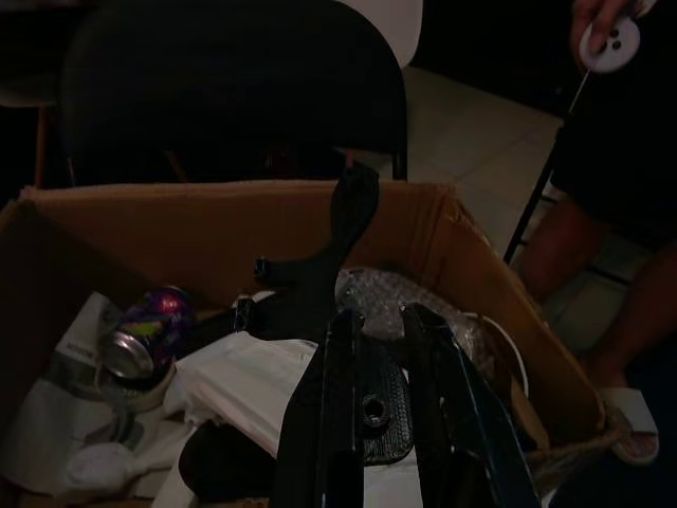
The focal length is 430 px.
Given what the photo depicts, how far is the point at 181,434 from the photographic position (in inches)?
15.75

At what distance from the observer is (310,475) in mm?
66

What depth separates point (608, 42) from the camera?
0.54m

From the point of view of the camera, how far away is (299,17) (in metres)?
0.52

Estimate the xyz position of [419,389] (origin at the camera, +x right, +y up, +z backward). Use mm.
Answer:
(15, -27, -85)

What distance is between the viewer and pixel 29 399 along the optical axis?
388mm

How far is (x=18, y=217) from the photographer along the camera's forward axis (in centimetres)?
39.6

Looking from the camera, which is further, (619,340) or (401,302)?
(619,340)

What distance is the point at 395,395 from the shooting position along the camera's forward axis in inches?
3.58

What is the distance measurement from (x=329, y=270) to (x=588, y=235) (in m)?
0.79

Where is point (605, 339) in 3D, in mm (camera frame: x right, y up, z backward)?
(567, -189, -939)

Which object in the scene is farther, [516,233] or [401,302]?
[516,233]

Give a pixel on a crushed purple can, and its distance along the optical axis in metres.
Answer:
(149, 331), 0.427 metres

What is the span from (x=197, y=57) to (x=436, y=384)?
0.53 metres

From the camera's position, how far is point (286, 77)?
1.753 feet

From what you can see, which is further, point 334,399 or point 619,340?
point 619,340

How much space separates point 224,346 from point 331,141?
1.038 ft

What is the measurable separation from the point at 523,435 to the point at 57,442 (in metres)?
0.40
